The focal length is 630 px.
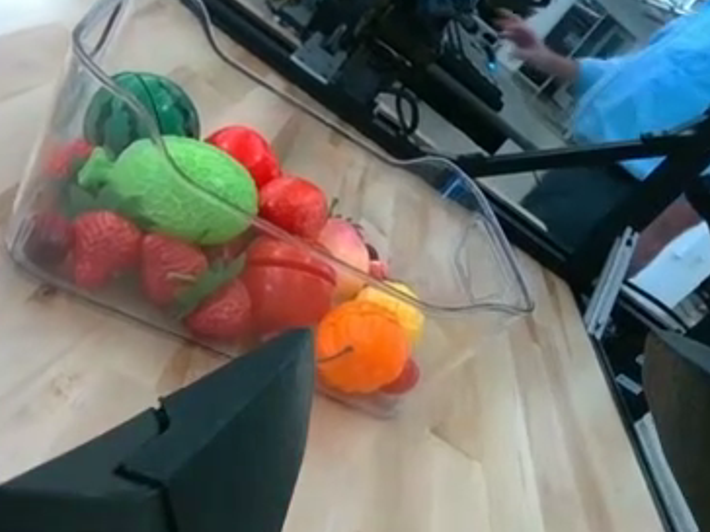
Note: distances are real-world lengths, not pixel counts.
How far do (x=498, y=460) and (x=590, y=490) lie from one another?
7.7cm

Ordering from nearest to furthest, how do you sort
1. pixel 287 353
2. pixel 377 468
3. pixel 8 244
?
pixel 287 353 < pixel 8 244 < pixel 377 468

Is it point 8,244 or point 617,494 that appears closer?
point 8,244

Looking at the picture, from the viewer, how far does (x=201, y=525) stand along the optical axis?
0.221 feet

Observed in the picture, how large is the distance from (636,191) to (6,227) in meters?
0.66

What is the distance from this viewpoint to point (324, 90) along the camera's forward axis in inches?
26.69

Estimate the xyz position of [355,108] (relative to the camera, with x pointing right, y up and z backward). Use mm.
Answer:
(2, 171, -684)

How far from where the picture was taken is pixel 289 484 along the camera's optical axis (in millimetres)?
95

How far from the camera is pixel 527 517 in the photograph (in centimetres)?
31.6

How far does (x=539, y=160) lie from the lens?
0.74m

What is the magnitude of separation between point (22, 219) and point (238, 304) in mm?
86

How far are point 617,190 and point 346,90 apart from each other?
354mm

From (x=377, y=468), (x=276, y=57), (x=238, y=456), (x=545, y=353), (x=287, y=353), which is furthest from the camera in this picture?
(x=276, y=57)

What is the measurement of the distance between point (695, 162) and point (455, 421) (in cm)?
52.0

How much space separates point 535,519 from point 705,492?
25.9 centimetres

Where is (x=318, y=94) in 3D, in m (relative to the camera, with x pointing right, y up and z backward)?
(-0.037, 0.185, -0.681)

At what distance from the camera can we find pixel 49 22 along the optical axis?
0.36 metres

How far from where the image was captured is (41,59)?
0.33 metres

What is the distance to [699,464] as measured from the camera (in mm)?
85

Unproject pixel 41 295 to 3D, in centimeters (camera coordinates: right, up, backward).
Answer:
(-11.1, -1.0, -23.9)

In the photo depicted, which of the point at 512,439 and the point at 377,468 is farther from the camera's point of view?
the point at 512,439

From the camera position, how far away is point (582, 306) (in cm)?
72.7

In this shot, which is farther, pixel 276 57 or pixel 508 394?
pixel 276 57
